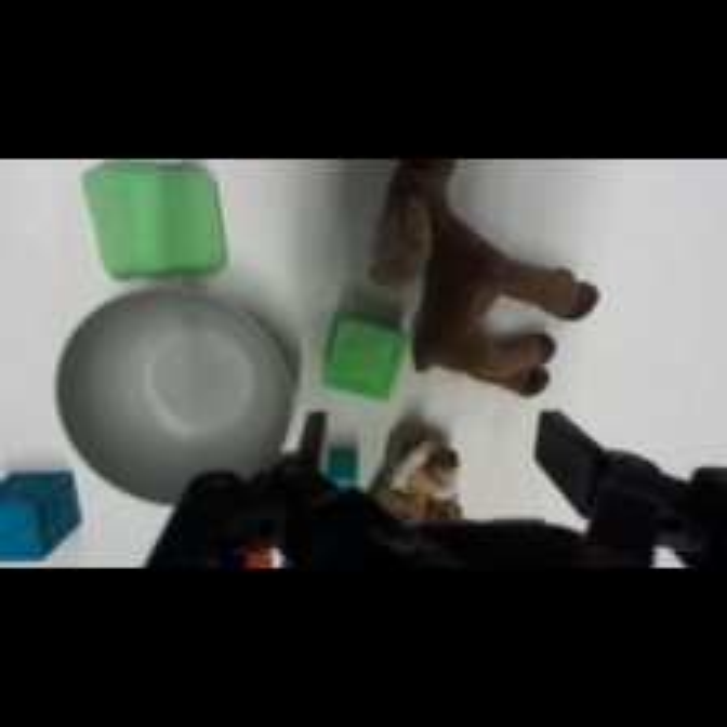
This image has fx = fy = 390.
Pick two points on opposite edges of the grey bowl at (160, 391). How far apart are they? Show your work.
Real size ≈ 16.7 cm
Edge pixels: (69, 430), (276, 353)
Size in the image = √((276 - 69)² + (430 - 353)²) = 221 px
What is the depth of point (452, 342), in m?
0.305
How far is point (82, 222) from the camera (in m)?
0.315
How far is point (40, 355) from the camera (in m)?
0.339
